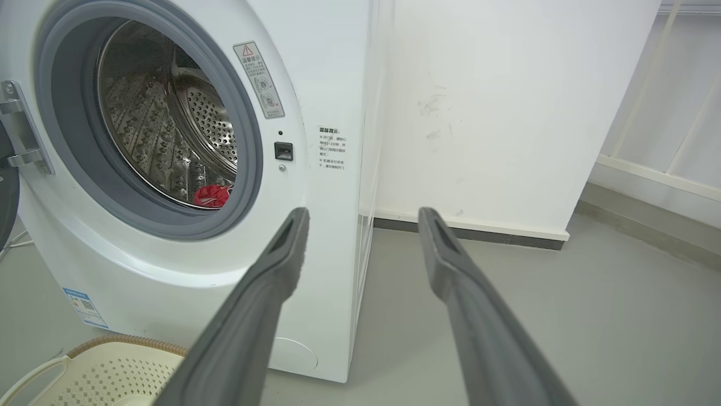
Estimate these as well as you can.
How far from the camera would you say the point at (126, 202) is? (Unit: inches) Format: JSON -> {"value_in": 18}
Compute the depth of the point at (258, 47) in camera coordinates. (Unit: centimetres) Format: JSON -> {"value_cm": 29}
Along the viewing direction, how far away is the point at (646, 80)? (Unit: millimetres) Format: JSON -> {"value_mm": 1048}
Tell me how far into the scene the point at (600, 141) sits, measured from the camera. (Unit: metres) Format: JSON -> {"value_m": 0.80}
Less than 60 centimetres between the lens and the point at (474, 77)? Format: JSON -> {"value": false}
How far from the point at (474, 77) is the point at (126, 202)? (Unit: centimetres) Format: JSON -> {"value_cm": 87}
